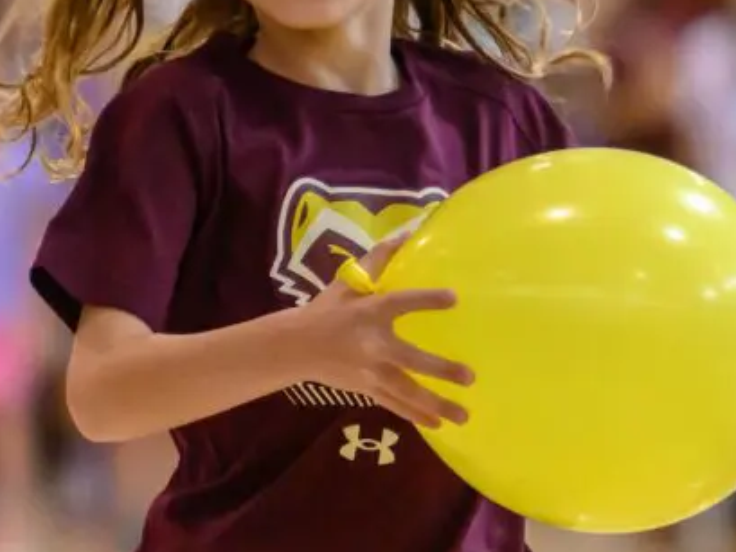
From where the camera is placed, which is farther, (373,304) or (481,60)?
(481,60)

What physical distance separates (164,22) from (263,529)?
852 mm

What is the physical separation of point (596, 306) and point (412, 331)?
21 cm

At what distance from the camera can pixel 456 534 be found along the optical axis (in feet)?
15.3

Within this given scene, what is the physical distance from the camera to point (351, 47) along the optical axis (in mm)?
4816

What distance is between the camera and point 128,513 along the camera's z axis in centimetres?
1605

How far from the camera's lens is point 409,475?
183 inches

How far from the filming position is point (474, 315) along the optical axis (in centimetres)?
423

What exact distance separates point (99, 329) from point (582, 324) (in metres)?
0.42

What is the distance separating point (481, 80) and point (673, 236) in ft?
1.86

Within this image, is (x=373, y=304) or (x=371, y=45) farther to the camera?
(x=371, y=45)

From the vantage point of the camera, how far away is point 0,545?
50.1ft

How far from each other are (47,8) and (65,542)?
36.2 feet

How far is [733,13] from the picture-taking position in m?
18.7

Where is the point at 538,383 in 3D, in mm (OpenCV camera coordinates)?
(136, 86, 4288)

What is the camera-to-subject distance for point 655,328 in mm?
4373

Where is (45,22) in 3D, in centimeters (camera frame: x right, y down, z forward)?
(-31, -25, 521)

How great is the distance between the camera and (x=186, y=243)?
459 cm

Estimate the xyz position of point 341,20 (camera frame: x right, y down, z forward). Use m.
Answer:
(-0.02, -0.23, 4.74)

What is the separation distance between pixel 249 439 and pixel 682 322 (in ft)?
1.53
